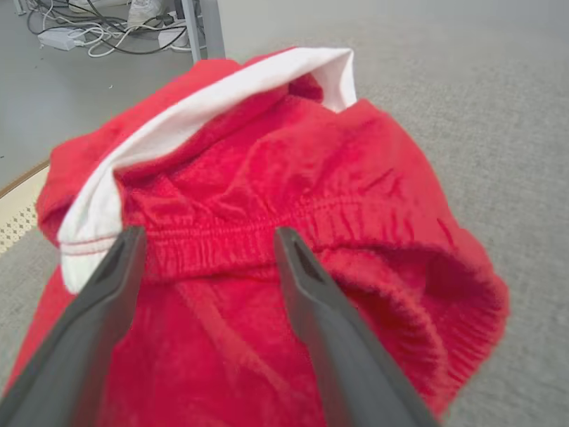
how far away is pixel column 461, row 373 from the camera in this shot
0.097 m

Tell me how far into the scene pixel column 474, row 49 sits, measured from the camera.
0.241 m

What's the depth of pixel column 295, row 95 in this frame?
0.161 m

